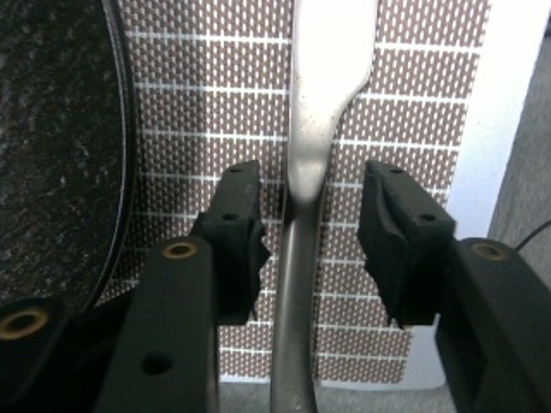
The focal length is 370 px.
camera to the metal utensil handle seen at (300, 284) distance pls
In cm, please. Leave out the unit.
10.7
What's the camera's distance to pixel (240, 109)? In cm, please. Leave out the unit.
10.4
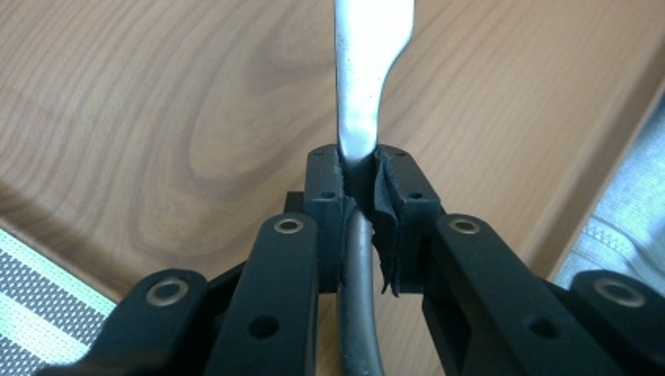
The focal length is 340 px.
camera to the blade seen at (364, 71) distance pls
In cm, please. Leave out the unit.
9.1
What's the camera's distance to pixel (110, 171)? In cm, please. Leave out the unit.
12.2
